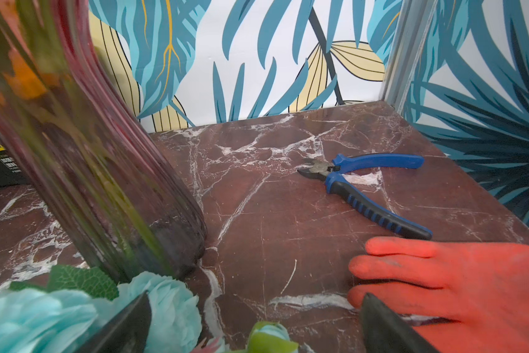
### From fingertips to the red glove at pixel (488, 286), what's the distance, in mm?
192

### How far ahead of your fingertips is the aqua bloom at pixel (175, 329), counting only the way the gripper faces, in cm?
2.1

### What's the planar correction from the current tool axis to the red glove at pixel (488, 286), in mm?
right by 179; down by 49

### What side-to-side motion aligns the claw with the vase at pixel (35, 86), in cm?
left by 10.5

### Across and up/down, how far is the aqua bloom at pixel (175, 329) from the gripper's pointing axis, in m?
left by 0.053; down by 0.054

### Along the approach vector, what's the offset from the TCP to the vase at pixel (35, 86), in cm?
4.5

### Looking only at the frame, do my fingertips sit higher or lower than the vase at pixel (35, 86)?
lower

